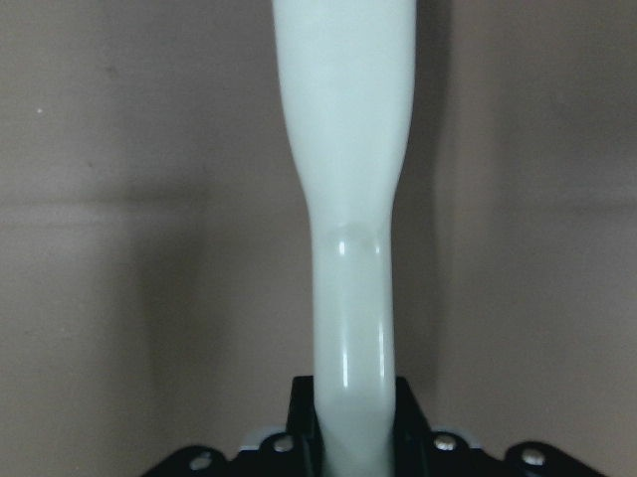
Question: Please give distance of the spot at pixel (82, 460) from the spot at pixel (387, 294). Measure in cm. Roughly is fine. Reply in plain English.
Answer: Taking depth into account, the spot at pixel (82, 460) and the spot at pixel (387, 294) are 19 cm apart.

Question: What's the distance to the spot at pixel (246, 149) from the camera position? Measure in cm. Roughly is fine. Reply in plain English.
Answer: The distance from the camera to the spot at pixel (246, 149) comes out to 20 cm.

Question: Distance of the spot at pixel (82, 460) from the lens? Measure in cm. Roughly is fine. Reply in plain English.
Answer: The distance from the camera to the spot at pixel (82, 460) comes out to 23 cm.

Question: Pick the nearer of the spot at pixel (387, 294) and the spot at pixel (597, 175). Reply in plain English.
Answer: Weighing the spot at pixel (387, 294) against the spot at pixel (597, 175) for camera distance, the nearer is the spot at pixel (387, 294).

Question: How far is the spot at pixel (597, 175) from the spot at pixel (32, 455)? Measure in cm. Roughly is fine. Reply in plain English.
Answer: The spot at pixel (597, 175) and the spot at pixel (32, 455) sit about 30 cm from each other.

